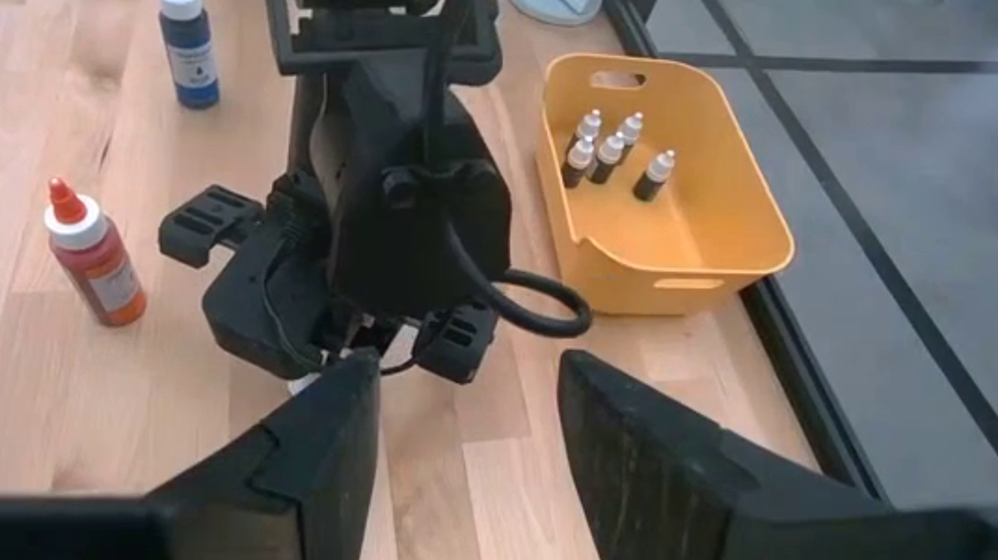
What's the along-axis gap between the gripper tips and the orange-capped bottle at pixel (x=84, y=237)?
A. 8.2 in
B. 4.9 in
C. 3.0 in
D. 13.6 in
A.
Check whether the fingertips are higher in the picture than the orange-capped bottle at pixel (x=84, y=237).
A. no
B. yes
A.
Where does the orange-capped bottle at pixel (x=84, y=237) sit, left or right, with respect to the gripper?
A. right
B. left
B.
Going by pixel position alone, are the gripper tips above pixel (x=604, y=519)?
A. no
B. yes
B.
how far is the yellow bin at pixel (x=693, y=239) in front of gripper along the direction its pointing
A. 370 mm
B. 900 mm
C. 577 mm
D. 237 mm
A.
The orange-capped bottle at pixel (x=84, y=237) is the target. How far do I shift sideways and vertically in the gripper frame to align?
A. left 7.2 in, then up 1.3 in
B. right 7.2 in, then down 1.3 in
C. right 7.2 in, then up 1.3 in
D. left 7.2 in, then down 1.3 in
D.
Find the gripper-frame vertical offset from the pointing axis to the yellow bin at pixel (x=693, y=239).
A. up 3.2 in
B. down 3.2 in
B.
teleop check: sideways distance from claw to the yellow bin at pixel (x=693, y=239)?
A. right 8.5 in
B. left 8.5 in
A.
